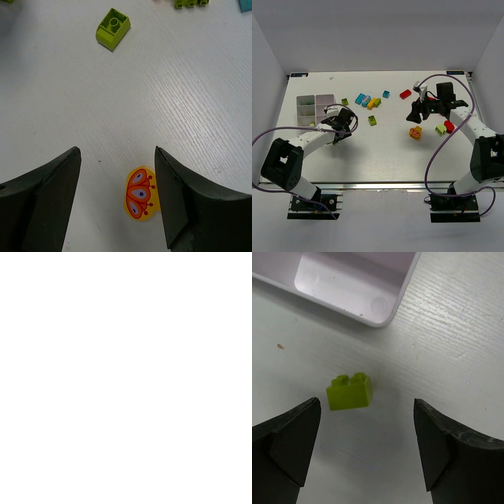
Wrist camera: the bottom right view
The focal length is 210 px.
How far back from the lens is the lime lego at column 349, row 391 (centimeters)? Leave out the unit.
16.2
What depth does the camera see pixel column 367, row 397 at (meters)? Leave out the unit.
0.162
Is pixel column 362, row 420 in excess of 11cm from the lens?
yes
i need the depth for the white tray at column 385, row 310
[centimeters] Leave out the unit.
17.4
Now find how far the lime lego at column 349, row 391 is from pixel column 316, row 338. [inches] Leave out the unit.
2.5
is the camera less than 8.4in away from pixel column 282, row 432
yes
